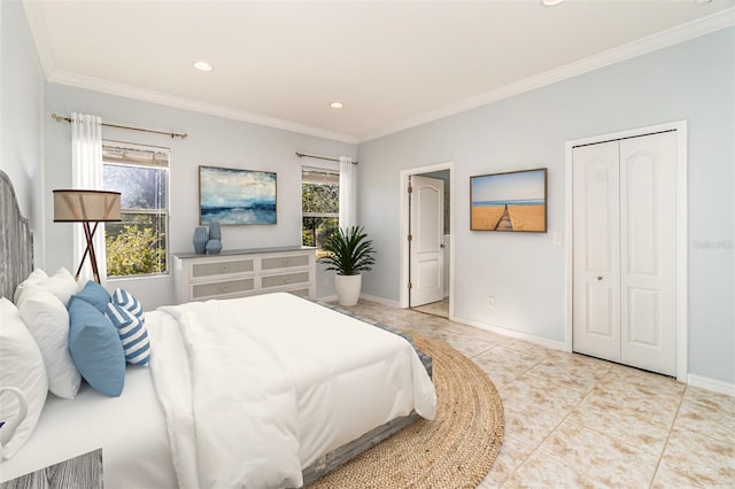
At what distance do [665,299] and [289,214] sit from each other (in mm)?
4253

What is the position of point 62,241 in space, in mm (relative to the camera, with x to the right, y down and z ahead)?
(-2976, -28, 3287)

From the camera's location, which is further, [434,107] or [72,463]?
[434,107]

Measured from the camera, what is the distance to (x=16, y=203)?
1881mm

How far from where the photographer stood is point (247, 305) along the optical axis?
2619 mm

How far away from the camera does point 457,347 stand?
11.2 ft

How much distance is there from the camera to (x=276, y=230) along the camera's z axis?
4773 millimetres

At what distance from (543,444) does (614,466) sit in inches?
12.8

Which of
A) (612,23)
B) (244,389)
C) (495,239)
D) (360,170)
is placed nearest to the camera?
(244,389)

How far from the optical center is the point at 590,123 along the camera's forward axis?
121 inches

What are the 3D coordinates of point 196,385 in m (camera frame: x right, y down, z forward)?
(-0.69, 0.57, 1.36)

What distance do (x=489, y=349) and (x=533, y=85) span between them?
271 cm

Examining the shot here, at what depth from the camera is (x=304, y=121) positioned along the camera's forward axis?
186 inches

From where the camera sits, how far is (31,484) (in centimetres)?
75

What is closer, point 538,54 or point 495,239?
point 538,54

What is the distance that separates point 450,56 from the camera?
296 cm

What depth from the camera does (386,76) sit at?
11.0ft

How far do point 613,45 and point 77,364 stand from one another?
4096 millimetres

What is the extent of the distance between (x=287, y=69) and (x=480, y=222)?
2.60 metres

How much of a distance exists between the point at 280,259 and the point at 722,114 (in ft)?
14.1

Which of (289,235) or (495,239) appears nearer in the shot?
(495,239)

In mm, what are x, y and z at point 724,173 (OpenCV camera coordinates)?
(2587, -512, 2443)

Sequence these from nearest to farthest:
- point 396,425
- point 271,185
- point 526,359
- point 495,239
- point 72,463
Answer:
point 72,463
point 396,425
point 526,359
point 495,239
point 271,185
